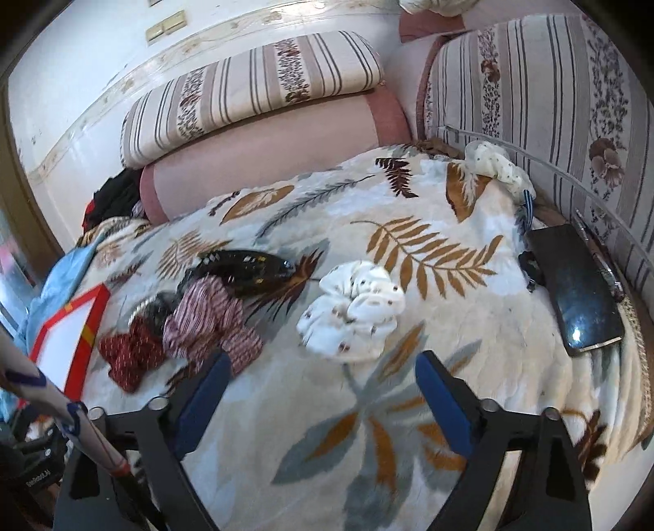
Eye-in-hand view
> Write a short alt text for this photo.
Gripper jaws over a leaf-print bed scattered with hair scrunchies.
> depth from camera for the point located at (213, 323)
18.4 cm
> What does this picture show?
A bed with a leaf-patterned cover and striped pillows, where several scrunchies, a dark phone-like device and other items are lying, with black and blue gripper jaws reaching in from the bottom edge.
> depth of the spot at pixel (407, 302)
21.3 cm
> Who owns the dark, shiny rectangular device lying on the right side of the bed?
The photo can't tell us who owns it.
